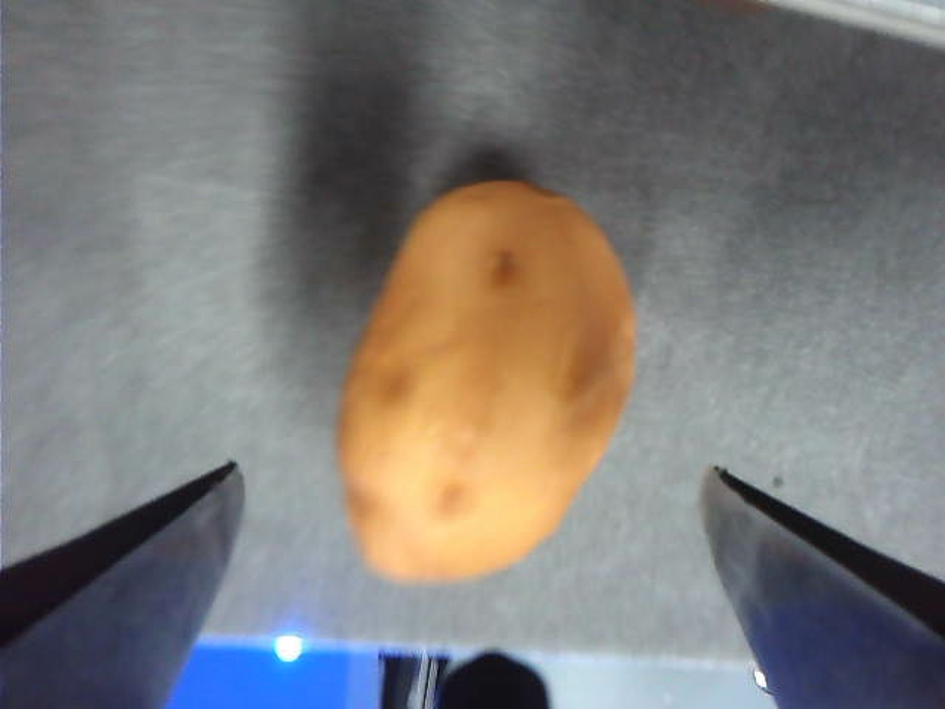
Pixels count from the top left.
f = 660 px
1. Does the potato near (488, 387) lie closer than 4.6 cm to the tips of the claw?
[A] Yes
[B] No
A
